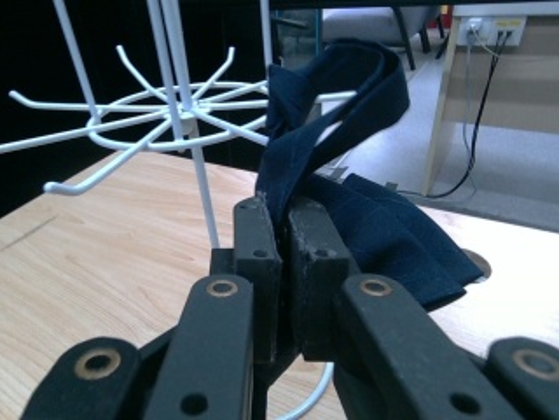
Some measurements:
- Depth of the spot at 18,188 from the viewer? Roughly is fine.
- around 0.8 m
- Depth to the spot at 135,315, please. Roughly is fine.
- around 0.3 m
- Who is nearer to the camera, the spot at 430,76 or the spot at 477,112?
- the spot at 477,112
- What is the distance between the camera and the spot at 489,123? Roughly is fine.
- around 1.3 m
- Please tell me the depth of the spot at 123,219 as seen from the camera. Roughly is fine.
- around 0.5 m
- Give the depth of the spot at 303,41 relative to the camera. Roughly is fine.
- around 1.9 m
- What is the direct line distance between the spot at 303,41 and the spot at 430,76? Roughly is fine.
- around 1.4 m
